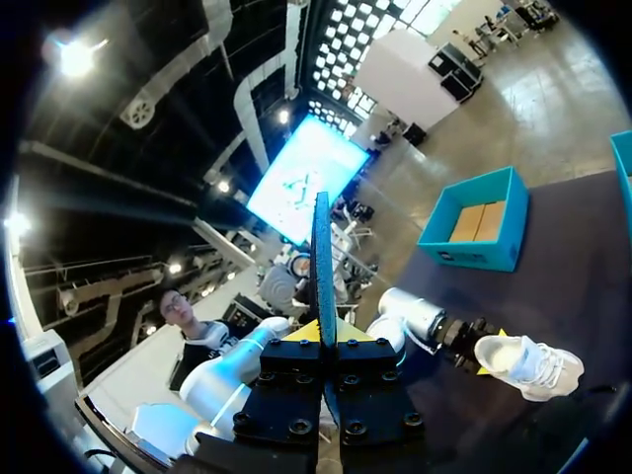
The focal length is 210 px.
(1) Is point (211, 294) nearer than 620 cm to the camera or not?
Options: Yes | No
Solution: Yes
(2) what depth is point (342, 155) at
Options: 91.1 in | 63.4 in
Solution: 63.4 in
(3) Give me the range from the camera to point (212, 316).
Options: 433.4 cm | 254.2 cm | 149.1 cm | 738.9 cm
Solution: 433.4 cm
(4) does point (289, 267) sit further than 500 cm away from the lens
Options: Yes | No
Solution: No
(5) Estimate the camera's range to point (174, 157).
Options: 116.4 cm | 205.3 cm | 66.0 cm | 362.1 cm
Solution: 362.1 cm
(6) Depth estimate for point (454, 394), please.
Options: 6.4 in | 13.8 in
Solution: 13.8 in
